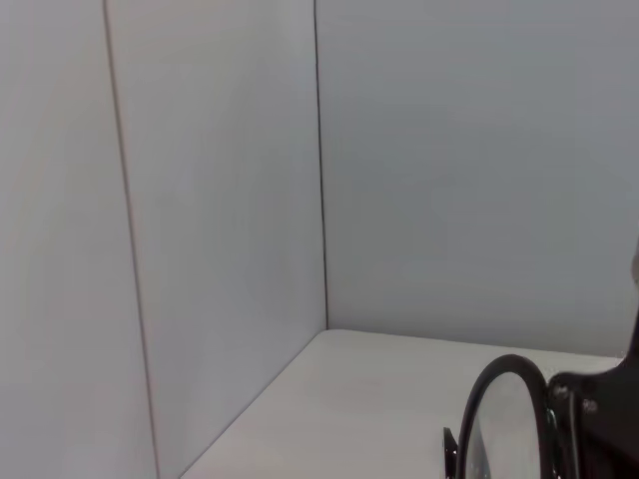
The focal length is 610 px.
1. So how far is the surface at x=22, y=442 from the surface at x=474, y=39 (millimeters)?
619
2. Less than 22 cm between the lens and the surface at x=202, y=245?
No.
